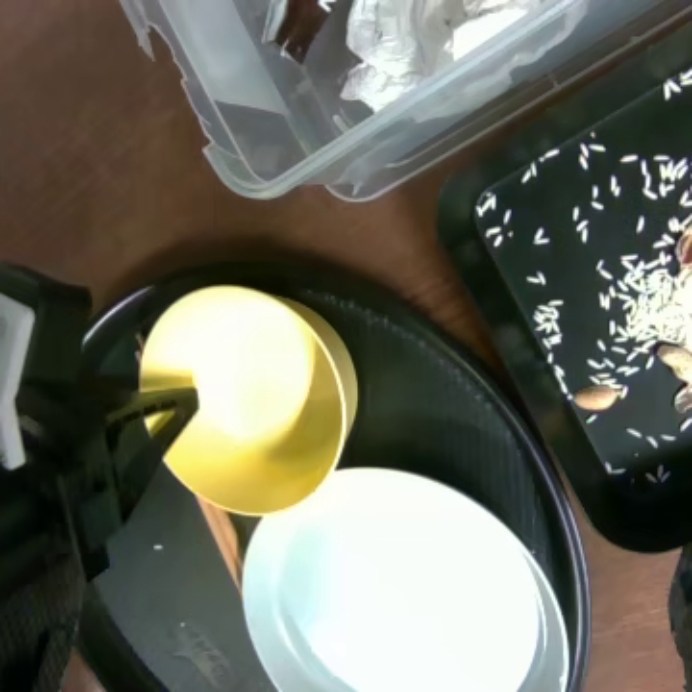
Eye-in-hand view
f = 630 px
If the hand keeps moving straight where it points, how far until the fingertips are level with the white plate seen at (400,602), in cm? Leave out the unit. 18.9
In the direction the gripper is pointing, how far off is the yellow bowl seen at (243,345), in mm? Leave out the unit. 244
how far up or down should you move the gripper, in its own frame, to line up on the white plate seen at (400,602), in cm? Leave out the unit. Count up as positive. -20.9
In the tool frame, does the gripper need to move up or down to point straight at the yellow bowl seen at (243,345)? down
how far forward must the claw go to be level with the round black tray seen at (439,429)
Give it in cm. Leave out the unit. 20.9
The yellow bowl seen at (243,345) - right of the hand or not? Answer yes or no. no
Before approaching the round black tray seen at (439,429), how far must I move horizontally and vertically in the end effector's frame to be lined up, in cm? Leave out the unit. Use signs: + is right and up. [+3.4, -10.6]
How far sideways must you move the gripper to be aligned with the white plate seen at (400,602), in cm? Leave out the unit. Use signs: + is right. +1.5
